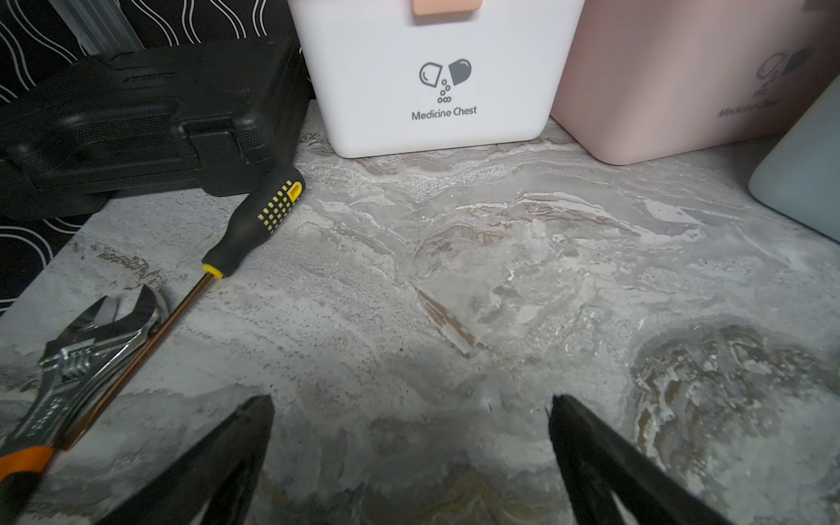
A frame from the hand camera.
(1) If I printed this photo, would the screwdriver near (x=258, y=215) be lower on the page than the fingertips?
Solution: no
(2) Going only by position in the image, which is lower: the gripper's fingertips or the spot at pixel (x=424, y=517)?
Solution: the spot at pixel (x=424, y=517)
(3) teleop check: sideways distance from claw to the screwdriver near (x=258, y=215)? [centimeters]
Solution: 10.9 left
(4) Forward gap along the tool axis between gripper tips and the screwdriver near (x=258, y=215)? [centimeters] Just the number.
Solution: 13.3
